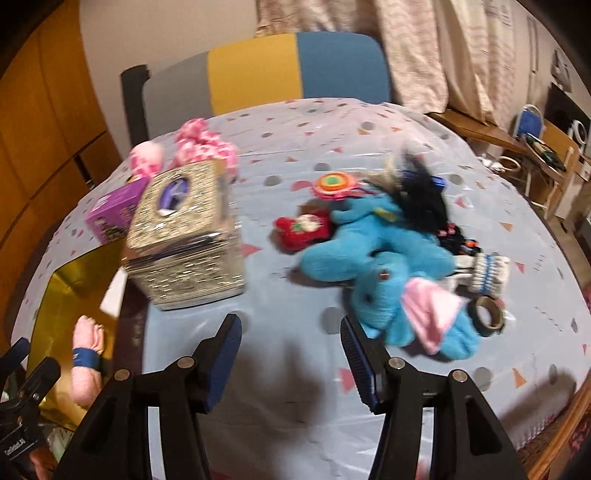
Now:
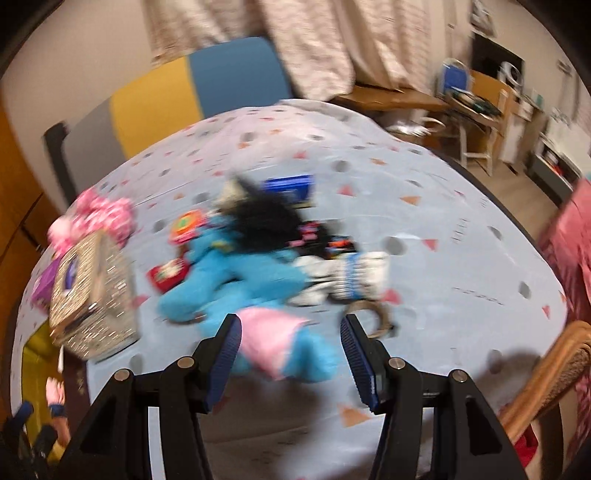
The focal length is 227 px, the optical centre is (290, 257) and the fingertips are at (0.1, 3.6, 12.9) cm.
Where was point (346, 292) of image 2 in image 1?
[479, 286]
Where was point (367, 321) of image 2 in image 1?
[484, 317]
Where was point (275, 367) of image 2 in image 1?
[441, 339]
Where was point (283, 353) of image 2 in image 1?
[448, 327]
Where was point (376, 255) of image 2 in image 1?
[505, 259]
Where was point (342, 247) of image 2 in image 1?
[472, 248]
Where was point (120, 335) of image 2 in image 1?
[228, 282]
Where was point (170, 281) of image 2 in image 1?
[307, 235]
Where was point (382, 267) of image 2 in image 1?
[508, 271]
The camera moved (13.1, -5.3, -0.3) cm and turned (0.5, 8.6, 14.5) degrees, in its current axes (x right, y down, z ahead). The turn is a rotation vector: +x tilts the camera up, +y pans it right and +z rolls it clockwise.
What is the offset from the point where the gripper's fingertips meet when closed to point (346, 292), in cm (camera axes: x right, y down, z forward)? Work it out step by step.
Match in image 1: (479, 286)
Lens distortion: too large to triangulate
Estimated depth ≈ 22.4 cm
Right of the camera ≈ 5.7 cm
Down from the camera ≈ 3.6 cm
From the fingertips = (right, down, depth) - fingertips = (5.7, 3.6, 22.4) - (0.1, 3.6, 12.9) = (5.6, 0.0, 9.5) cm
If I closed now, would that point be between the fingertips? no
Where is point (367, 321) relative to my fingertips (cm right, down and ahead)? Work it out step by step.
Match in image 1: (484, 317)
Lens distortion: too large to triangulate
Estimated depth ≈ 23.1 cm
Right of the camera ≈ 8.5 cm
Down from the camera ≈ 6.9 cm
From the fingertips = (right, down, depth) - fingertips = (8.5, 6.9, 23.1) - (0.1, 3.6, 12.9) = (8.4, 3.3, 10.2) cm
If I closed now, would that point be between the fingertips? no
